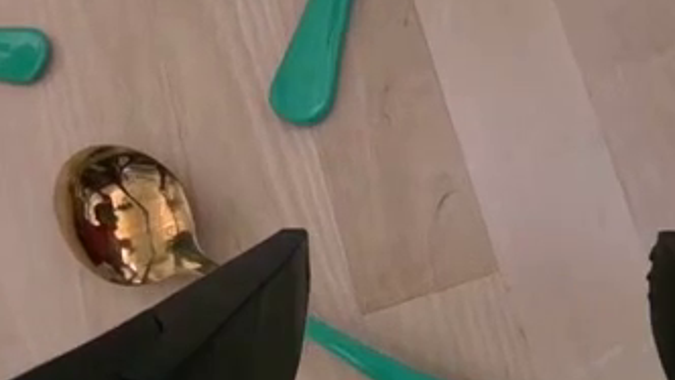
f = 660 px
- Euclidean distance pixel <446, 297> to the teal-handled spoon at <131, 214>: 0.108 m
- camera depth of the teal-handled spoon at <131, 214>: 0.229 m
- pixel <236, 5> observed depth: 0.246 m
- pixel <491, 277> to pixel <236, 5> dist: 0.135 m
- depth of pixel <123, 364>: 0.065 m
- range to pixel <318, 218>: 0.228 m
